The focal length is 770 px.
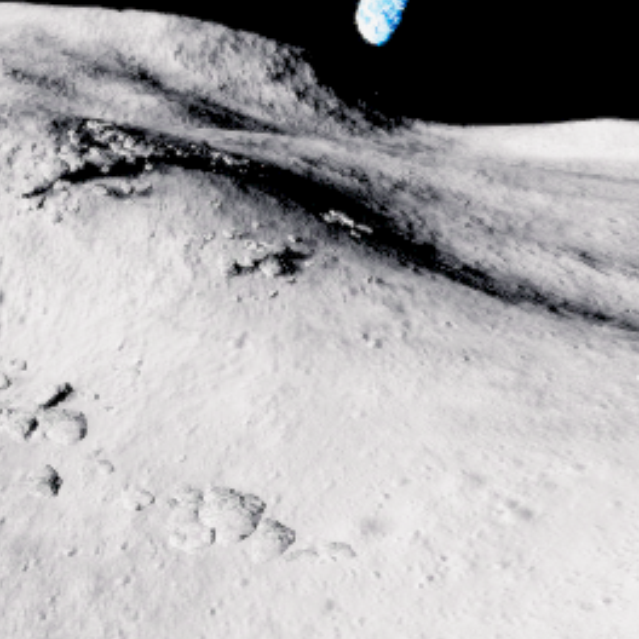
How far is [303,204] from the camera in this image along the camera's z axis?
50818 mm

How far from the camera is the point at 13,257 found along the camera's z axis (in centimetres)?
3732

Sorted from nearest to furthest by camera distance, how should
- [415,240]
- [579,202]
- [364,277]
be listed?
1. [364,277]
2. [415,240]
3. [579,202]

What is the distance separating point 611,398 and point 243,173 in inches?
1248

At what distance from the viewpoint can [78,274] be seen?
37.0m

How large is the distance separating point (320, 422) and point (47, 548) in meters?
10.1

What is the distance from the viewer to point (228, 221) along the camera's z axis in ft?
140

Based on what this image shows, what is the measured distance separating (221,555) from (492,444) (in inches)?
352

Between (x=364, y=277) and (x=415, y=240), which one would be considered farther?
(x=415, y=240)

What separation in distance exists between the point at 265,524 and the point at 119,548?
436cm

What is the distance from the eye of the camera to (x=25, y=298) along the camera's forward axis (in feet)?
116

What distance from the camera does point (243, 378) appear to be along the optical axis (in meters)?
30.7

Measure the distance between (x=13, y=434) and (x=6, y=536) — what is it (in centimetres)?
587

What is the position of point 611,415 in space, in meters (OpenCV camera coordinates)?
(8.54, 2.88, 24.97)

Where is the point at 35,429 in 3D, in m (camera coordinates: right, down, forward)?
(-10.94, 4.22, 28.33)

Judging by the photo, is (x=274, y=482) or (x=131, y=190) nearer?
(x=274, y=482)

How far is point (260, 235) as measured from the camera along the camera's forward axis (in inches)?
1649

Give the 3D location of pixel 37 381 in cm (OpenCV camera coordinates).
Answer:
(-1194, 260, 3117)

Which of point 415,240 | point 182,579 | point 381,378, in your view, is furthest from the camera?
point 415,240

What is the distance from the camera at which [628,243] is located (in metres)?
67.9

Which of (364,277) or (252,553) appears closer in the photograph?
(252,553)

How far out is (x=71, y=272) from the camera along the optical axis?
1459 inches

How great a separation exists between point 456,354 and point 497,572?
13825mm
